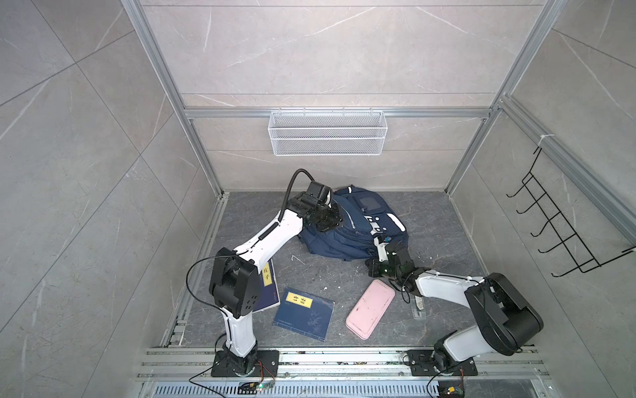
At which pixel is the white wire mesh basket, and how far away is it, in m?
(304, 128), 0.938 m
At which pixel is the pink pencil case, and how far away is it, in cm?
(366, 314), 82.6 cm
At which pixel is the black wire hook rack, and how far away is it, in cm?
(567, 239), 64.5 cm
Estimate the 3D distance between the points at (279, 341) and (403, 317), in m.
0.431
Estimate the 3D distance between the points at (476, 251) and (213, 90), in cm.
125.9
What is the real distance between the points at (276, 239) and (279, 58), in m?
0.626
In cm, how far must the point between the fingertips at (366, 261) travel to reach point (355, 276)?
7.1
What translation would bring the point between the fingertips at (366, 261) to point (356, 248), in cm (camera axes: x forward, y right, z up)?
-4.7, -4.4, 5.7
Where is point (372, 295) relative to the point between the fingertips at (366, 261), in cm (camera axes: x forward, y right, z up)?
-6.9, 1.0, -10.5
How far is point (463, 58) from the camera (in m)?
0.810
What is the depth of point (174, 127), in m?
0.910
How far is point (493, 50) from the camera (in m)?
0.799
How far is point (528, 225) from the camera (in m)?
0.813
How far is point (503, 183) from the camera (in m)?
0.934
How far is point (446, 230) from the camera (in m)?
1.090
